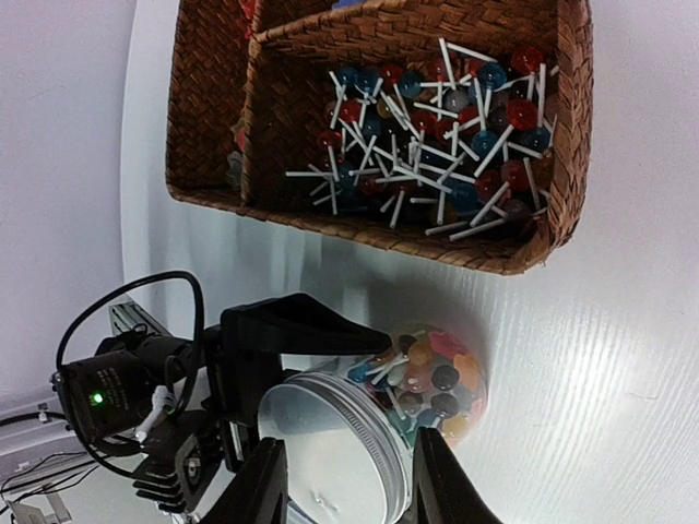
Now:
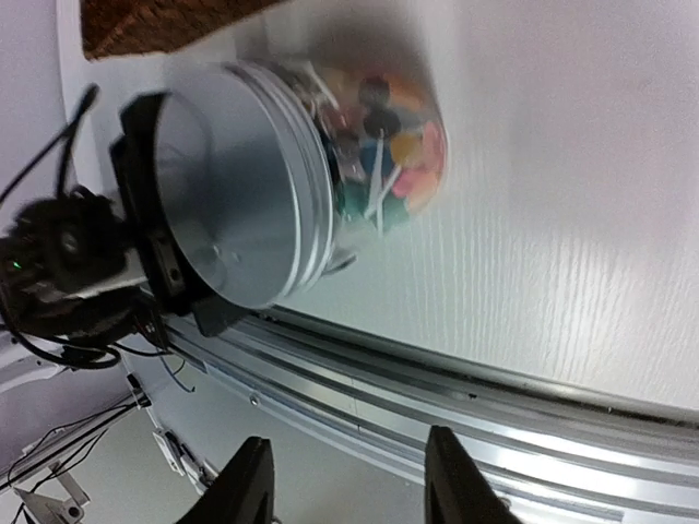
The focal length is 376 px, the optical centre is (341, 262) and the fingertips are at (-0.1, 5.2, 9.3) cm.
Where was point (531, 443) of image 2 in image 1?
out of view
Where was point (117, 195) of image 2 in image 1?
[206, 376]
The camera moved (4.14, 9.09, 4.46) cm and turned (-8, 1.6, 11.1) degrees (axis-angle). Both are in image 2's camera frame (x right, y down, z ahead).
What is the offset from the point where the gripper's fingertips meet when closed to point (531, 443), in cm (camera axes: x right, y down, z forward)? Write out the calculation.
Same point in image 1: out of view, so can't triangulate
Depth by eye: about 18.2 cm
Right of the camera: about 11.0 cm
Down from the camera: about 10.5 cm
From the fingertips = (right, down, depth) - fingertips = (11.0, 10.5, 18.2) - (-0.1, 5.2, 9.3) = (11.1, 5.3, 8.9) cm
Is that point where the fingertips would close? no
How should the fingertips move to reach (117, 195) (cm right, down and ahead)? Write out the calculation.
Same point in image 1: (206, 376)
Lens distortion: too large to triangulate
Depth by eye: about 17.2 cm
Right of the camera: about -11.8 cm
Down from the camera: about -3.5 cm
From the fingertips = (right, down, depth) - fingertips = (-11.8, -3.5, 17.2) - (-0.1, 5.2, 9.3) = (-11.7, -8.7, 7.9) cm
Is that point where the fingertips would close? no
